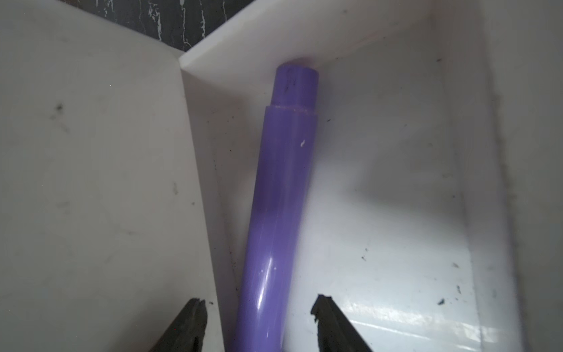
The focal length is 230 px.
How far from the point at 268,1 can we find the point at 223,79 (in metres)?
0.053

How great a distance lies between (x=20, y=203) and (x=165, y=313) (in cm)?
6.3

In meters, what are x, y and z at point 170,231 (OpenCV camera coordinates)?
(-0.051, 0.023, 0.097)

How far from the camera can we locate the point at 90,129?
75mm

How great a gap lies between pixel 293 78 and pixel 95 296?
4.94 inches

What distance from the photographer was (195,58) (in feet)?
0.366

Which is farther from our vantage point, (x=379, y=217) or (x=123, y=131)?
(x=379, y=217)

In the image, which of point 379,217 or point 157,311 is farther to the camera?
point 379,217

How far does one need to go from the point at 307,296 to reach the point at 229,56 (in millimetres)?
158

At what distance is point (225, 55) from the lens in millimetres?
115

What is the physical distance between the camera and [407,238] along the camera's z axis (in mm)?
137

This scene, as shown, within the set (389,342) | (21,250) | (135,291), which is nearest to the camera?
(21,250)

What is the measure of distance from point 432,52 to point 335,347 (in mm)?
135

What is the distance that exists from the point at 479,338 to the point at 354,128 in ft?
0.398

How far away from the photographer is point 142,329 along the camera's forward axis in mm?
82

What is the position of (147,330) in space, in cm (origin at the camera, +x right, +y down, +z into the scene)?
(-5.4, 5.7, 8.4)

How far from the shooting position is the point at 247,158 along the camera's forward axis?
170 millimetres

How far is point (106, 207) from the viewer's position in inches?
3.03

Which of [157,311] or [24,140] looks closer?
[24,140]

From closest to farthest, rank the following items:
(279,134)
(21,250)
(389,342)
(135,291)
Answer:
(21,250), (135,291), (279,134), (389,342)

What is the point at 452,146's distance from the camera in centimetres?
12.4

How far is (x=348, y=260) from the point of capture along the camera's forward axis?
0.506 feet

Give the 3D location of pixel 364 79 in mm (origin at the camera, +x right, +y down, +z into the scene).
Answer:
(49, -53, 140)
